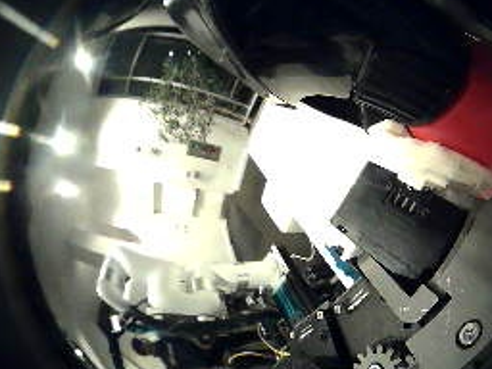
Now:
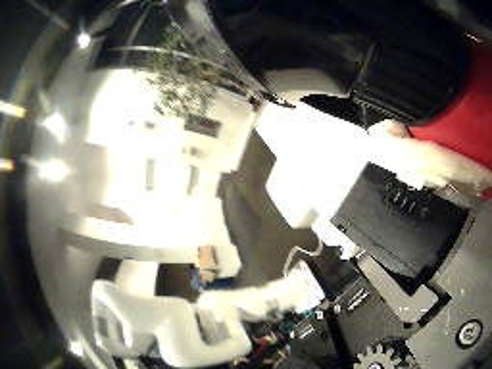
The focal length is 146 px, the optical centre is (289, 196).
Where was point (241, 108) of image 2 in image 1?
[237, 133]
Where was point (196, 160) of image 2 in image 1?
[200, 183]
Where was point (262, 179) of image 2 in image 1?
[258, 194]
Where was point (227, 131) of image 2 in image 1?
[227, 155]
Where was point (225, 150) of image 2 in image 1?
[226, 173]
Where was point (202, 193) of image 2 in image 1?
[207, 214]
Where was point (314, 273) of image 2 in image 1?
[281, 254]
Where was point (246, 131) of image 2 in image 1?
[244, 154]
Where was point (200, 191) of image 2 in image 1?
[206, 212]
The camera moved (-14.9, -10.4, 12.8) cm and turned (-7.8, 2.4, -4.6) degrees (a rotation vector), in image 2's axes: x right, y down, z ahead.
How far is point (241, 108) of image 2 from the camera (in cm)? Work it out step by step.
In image 1: (237, 133)
Lens distortion: too large to triangulate
Depth by eye ≈ 257.1 cm
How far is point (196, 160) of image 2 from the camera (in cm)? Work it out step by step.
In image 1: (200, 183)
Lens distortion: too large to triangulate
Depth by eye ≈ 278.4 cm
